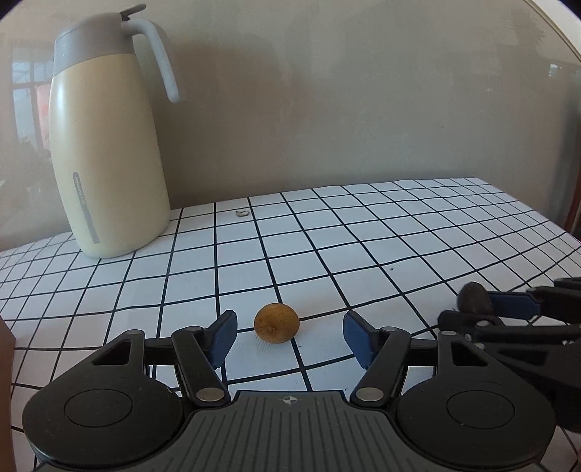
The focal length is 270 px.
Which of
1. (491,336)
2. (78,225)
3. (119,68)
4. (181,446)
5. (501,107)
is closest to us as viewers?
(181,446)

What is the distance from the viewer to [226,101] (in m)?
0.329

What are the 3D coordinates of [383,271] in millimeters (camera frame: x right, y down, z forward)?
(83, 18, 233)

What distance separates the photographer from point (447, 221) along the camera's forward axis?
30.9 cm

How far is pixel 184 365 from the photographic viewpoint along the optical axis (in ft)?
0.238

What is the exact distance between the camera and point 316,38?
0.305 m

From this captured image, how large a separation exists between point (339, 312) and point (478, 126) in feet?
1.764

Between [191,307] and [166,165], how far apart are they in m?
0.248

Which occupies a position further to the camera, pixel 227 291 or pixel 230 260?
pixel 230 260

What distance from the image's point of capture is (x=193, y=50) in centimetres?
27.8

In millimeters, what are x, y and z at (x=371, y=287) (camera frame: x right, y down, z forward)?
(67, 30, 216)

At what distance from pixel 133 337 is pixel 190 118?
336 millimetres

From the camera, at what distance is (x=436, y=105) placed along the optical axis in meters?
0.395

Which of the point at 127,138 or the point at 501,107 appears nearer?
the point at 127,138

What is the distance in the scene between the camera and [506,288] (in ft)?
0.649

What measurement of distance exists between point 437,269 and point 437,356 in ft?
0.592

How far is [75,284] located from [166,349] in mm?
234

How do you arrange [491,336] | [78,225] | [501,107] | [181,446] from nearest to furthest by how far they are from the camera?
1. [181,446]
2. [491,336]
3. [78,225]
4. [501,107]

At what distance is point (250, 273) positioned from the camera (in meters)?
0.238

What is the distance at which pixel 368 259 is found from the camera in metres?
0.249

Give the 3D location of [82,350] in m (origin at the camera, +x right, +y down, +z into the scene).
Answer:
(-0.164, 0.078, 0.156)

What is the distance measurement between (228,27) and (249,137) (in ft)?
0.568

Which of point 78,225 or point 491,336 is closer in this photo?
point 491,336
